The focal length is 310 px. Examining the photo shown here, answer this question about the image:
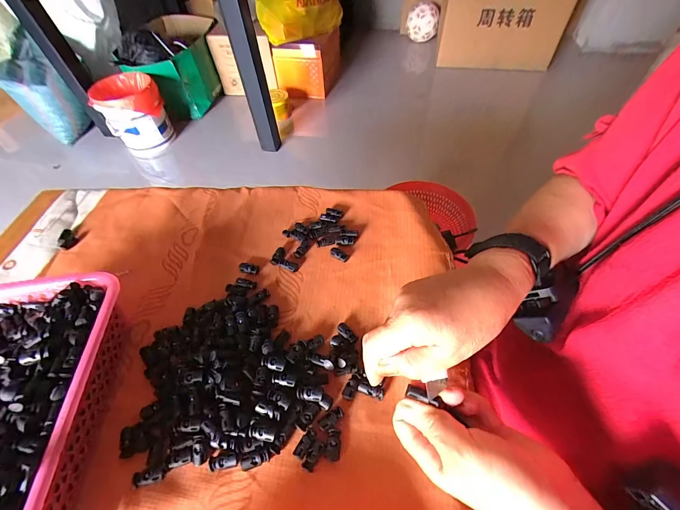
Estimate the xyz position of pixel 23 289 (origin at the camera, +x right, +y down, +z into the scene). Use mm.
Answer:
(-365, 40, 361)

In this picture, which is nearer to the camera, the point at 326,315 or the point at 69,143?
the point at 326,315

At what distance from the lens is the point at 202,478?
11.75 inches

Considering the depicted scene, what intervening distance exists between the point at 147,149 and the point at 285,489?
159.4cm

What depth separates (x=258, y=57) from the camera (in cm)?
101.3

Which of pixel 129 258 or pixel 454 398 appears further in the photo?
pixel 129 258

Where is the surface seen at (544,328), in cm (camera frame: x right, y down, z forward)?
(17.9, 6.4, 27.3)

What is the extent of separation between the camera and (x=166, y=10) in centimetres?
155.3

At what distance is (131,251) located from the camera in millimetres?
475

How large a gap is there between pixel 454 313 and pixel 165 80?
1.592 m

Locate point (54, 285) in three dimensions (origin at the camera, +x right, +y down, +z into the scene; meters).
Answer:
(-0.330, 0.035, 0.362)

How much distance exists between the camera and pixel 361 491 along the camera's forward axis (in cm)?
27.9

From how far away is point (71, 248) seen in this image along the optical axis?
486 millimetres

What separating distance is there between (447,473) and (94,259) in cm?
53.3

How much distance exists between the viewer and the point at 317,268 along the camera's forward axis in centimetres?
43.9

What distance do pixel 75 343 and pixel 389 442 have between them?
323 millimetres

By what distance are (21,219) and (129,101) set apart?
968 millimetres

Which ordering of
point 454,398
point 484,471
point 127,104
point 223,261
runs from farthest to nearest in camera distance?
1. point 127,104
2. point 223,261
3. point 454,398
4. point 484,471

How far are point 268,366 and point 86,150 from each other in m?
1.619

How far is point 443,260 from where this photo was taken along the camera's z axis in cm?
41.3

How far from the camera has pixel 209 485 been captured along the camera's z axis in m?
0.295

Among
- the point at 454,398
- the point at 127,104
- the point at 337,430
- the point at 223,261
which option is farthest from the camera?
the point at 127,104

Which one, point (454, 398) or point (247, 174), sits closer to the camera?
point (454, 398)
